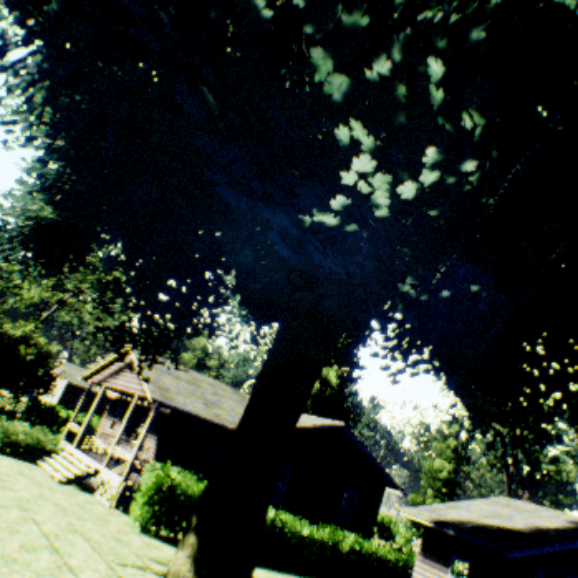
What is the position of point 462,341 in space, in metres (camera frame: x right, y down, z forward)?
(2.87, 0.85, 8.44)

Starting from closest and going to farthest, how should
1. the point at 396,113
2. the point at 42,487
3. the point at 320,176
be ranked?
1. the point at 396,113
2. the point at 320,176
3. the point at 42,487

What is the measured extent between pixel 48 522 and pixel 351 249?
1507cm

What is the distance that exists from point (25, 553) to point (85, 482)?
13236mm

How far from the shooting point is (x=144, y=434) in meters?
23.6

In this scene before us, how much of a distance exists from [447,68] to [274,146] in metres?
3.45

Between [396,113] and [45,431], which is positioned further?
[45,431]

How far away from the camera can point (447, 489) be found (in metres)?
64.0

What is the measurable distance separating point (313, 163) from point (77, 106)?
376 centimetres

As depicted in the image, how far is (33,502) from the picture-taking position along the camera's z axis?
19234mm

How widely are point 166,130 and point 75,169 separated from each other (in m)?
3.64

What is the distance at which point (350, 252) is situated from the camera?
22.8ft

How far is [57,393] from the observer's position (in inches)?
2802

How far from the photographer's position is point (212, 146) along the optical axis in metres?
6.22

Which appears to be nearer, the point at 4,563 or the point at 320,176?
the point at 320,176

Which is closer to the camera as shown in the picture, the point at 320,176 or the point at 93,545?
the point at 320,176

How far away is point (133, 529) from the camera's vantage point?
20.3m

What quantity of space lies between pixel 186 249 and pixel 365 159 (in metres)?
7.60

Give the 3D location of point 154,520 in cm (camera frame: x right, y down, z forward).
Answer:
(-495, 874, 2124)

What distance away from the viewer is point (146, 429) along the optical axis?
23.7 meters

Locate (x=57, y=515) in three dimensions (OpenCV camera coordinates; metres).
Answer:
(-7.37, 7.29, 18.45)

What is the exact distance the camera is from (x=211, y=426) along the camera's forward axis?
97.3ft

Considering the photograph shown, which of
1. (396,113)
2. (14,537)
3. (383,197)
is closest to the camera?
(383,197)
